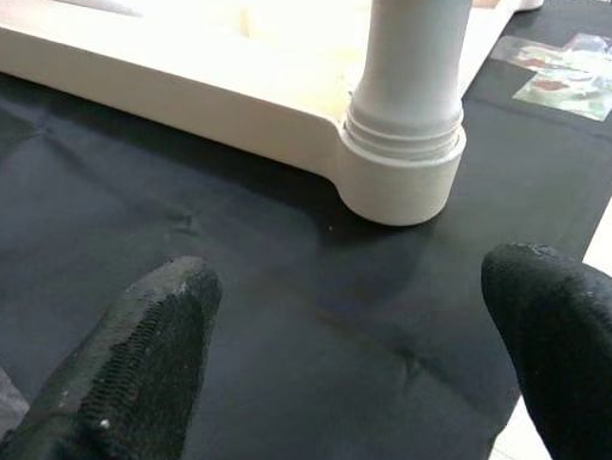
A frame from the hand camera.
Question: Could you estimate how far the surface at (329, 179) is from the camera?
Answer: 23.2 centimetres

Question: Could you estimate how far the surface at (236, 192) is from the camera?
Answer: 22.8 centimetres

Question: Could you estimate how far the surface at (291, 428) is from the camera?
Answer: 14.4 centimetres

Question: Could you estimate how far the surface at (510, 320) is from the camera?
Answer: 9.0 centimetres

